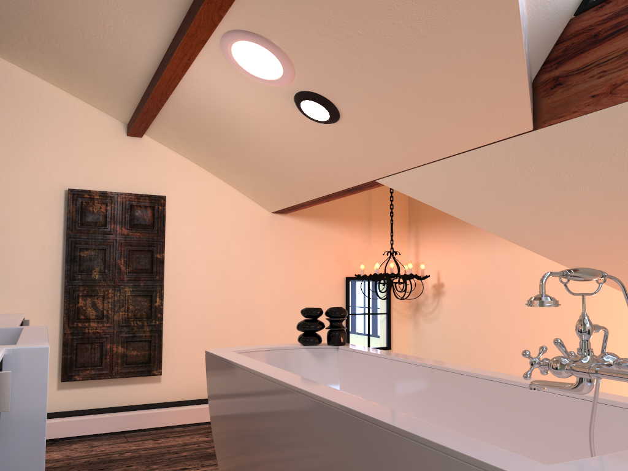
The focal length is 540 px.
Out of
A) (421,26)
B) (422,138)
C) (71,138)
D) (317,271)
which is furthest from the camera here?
(317,271)

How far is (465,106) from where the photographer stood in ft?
6.87

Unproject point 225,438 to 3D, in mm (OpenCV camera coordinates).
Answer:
(-390, 797, 2394)

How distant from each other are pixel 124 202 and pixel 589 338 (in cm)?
326

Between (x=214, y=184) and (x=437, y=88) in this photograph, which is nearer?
(x=437, y=88)

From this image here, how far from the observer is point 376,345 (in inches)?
186

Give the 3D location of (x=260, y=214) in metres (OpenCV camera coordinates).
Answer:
(-0.42, -0.33, 4.30)

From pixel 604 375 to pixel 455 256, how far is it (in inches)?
131

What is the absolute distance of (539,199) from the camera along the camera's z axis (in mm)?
2207

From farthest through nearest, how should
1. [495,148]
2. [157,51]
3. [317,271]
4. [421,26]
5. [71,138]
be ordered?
1. [317,271]
2. [71,138]
3. [157,51]
4. [495,148]
5. [421,26]

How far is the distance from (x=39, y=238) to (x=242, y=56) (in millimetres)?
2038

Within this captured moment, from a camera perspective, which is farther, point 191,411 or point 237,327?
point 237,327

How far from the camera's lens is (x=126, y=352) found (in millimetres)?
3752

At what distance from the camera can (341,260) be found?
15.1 feet

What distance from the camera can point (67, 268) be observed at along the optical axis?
3591mm

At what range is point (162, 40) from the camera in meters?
2.61

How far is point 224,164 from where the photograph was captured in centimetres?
385

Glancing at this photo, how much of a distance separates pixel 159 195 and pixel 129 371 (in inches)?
49.7

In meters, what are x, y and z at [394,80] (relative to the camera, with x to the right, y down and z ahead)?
(0.32, -0.70, 2.16)

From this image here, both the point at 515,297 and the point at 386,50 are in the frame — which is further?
the point at 515,297

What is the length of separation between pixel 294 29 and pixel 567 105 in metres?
1.06

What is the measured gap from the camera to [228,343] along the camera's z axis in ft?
13.6

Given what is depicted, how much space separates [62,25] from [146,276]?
5.50ft
